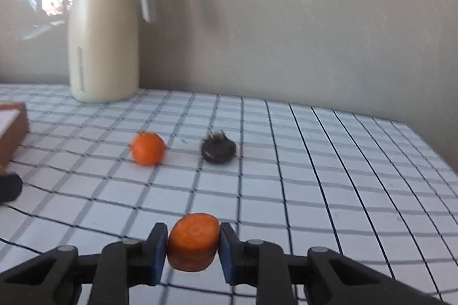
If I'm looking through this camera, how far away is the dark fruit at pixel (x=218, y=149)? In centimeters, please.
That's 34.8 centimeters.
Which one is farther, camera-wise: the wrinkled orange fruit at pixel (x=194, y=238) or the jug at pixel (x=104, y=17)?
That would be the jug.
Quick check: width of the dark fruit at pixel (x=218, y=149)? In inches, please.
1.5 inches wide.
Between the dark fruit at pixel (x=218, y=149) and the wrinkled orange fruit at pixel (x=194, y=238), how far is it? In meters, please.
My estimate is 0.226 meters.
